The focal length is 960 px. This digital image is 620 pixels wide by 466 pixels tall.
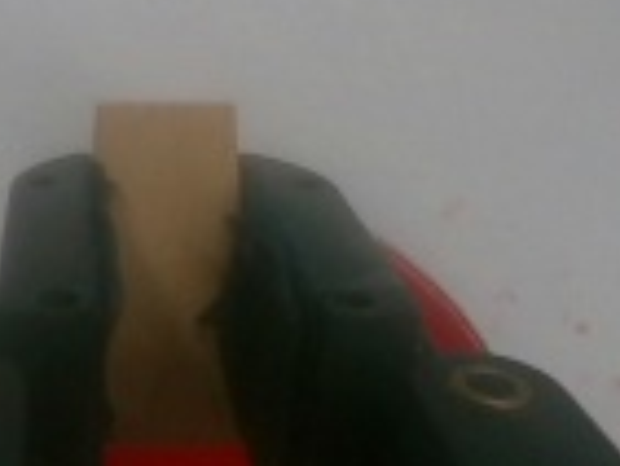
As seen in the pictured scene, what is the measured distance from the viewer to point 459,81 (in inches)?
7.87

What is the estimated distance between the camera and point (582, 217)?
0.20 m

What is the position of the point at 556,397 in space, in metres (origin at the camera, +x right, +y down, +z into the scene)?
(0.018, 0.012, 0.078)

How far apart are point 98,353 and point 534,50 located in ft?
0.50

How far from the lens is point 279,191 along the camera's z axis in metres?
0.10

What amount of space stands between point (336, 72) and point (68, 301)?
12.0cm

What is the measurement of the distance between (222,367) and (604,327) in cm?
10.9

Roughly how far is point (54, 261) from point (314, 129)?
0.11 m

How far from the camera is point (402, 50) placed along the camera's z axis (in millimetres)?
198

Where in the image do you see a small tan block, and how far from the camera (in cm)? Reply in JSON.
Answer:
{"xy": [160, 200], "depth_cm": 10.3}

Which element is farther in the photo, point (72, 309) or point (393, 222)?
point (393, 222)

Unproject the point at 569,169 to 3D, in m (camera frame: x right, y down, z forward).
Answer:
(0.048, -0.012, 0.201)

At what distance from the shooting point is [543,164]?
199mm

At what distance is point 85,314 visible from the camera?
7.7 centimetres

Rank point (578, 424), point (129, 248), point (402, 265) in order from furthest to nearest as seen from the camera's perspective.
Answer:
point (402, 265), point (129, 248), point (578, 424)

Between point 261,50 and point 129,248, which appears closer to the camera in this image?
point 129,248

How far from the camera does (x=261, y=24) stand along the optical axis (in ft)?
0.62

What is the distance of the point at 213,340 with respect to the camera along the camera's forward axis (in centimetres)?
10.0
